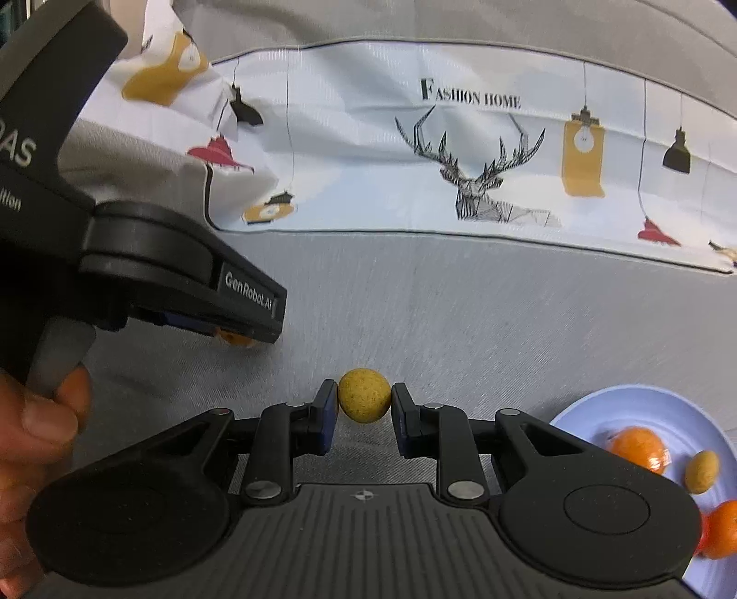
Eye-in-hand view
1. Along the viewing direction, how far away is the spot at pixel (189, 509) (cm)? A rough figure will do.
Somewhere near 5 cm.
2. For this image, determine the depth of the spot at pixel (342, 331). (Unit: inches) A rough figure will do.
Looks like 10 in.
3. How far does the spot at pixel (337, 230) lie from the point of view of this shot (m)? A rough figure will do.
0.34 m or so.
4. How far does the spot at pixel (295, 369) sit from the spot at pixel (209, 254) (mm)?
Looks like 148 mm.
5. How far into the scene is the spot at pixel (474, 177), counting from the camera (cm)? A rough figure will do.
It's roughly 40 cm from the lens.
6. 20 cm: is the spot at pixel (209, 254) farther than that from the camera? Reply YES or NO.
NO
